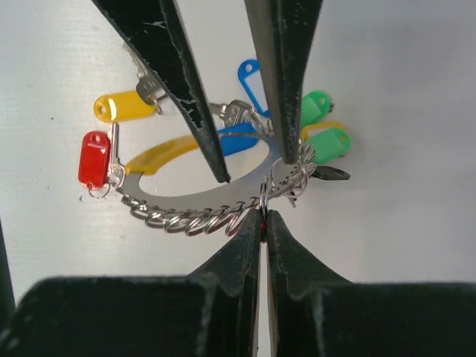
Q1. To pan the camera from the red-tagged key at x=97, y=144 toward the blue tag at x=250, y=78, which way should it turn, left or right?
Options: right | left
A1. right

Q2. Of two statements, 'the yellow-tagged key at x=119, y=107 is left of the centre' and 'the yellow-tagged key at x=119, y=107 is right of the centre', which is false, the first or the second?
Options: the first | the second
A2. the second

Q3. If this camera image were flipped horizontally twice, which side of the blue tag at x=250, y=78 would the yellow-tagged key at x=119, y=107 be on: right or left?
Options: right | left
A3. left

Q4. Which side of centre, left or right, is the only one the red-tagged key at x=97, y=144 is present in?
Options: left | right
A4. left

